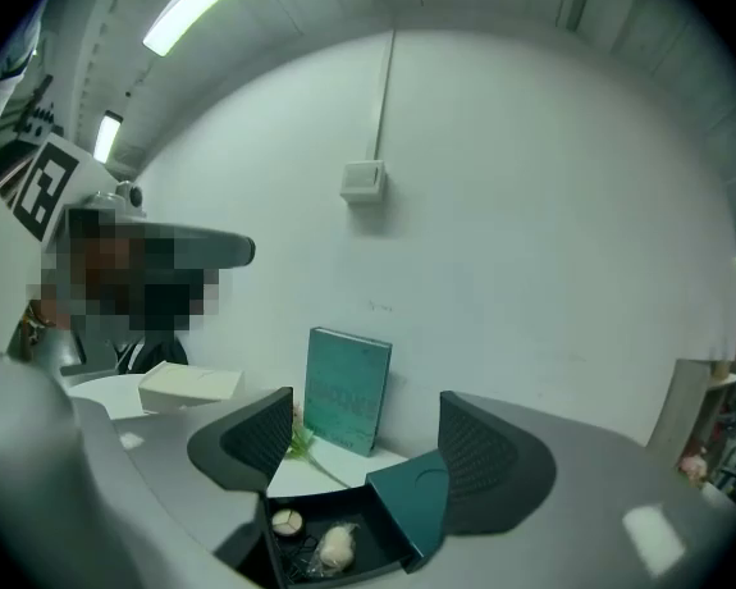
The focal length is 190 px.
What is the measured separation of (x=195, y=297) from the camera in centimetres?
12.6

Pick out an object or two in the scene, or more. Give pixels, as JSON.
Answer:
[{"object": "small round compact", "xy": [288, 523]}]

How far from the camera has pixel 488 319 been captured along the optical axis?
13.17 inches

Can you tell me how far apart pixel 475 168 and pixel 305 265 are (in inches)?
17.36

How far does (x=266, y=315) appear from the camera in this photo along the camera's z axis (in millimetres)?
479

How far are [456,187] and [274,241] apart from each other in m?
0.455

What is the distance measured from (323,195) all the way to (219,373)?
54.2cm

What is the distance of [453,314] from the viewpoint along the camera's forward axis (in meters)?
0.354

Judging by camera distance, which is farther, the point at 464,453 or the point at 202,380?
the point at 202,380

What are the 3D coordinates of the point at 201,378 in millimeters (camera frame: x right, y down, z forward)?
(-419, 210, 375)

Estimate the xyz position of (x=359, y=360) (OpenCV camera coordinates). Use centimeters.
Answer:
(-1.7, 12.2, 34.5)

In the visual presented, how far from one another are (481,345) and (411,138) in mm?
478

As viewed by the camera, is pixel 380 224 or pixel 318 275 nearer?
pixel 380 224

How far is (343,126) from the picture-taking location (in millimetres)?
427

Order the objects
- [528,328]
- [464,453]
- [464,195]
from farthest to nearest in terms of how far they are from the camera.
[464,195], [528,328], [464,453]

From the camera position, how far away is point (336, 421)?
35.8 centimetres

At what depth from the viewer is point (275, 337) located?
469 mm

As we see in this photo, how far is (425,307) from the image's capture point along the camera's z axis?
14.54 inches
